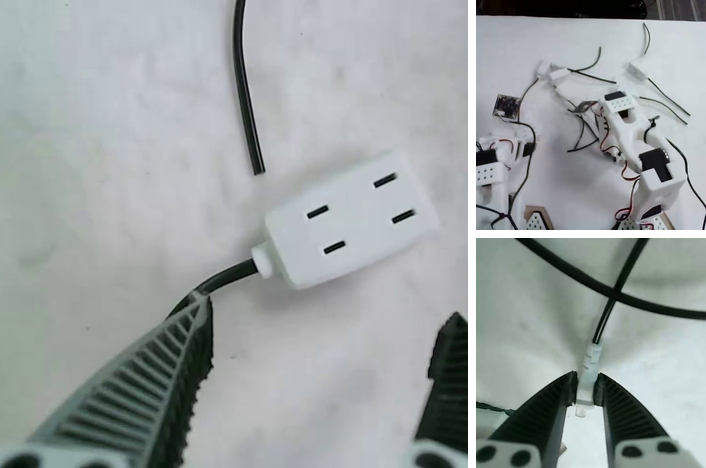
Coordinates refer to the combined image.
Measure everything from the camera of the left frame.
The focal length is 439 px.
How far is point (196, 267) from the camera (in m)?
0.156
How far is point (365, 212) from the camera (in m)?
0.131
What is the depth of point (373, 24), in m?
0.149
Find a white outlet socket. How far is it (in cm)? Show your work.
Pixel: (351, 220)
Edges: (254, 261), (423, 187)
Size in pixels = sqrt((423 - 254)**2 + (261 - 187)**2) = 184 px
Actual size ~ 5.5 cm
Distance = focal length * actual size / size in pixels = 439 * 5.5 / 184 = 13.1 cm
